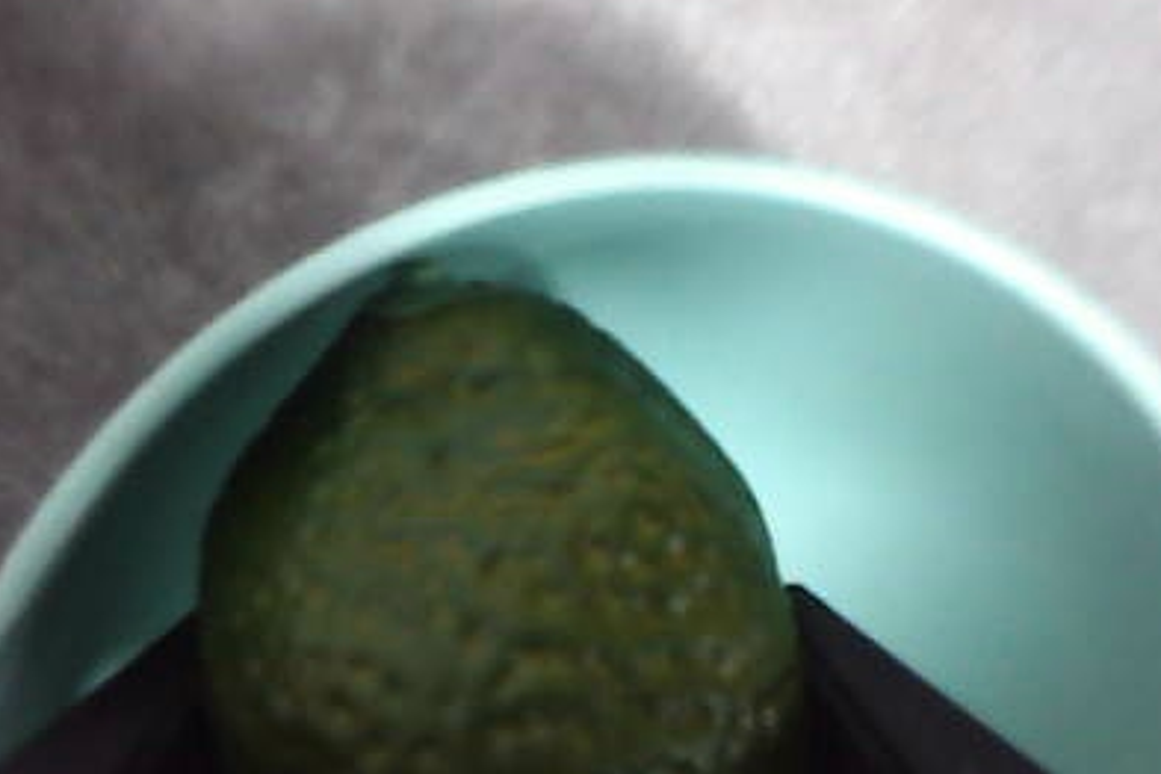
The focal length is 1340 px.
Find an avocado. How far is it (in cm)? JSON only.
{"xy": [500, 642], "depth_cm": 8.4}
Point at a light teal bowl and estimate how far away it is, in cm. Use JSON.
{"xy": [979, 468], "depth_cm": 14.6}
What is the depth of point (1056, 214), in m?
0.183
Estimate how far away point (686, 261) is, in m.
0.143
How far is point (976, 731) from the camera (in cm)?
9.3
